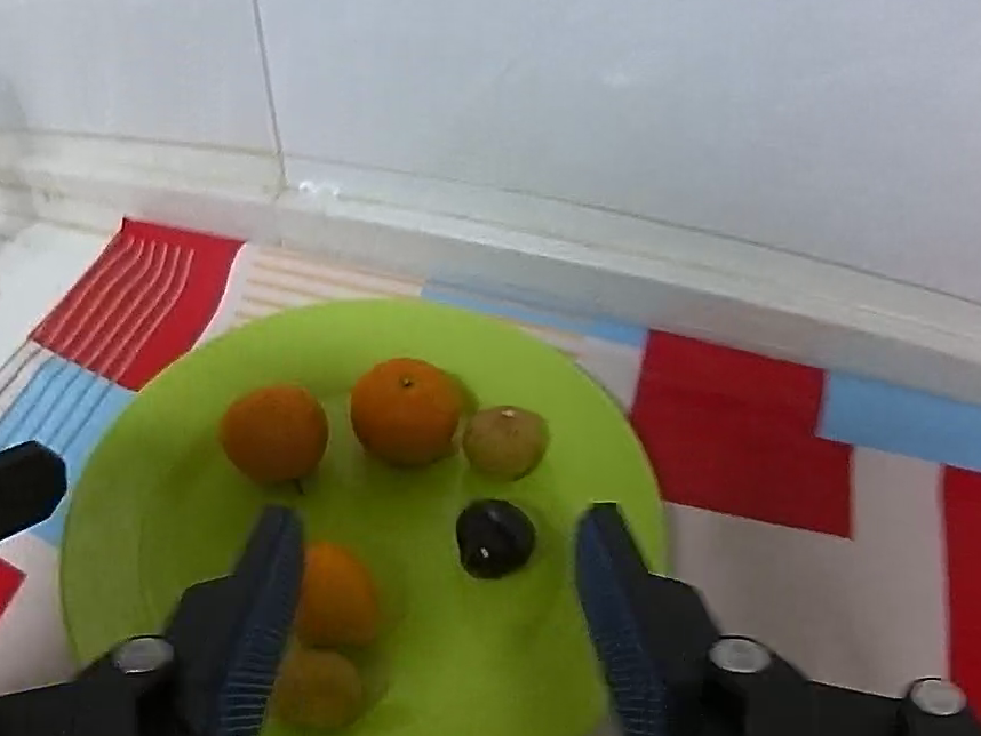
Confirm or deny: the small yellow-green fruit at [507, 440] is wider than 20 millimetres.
Yep

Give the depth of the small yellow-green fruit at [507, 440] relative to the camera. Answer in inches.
It's 9.8 inches away.

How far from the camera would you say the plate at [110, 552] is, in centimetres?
About 22.8 centimetres.

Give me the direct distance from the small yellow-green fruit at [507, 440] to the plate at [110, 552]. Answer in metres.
~0.151 metres

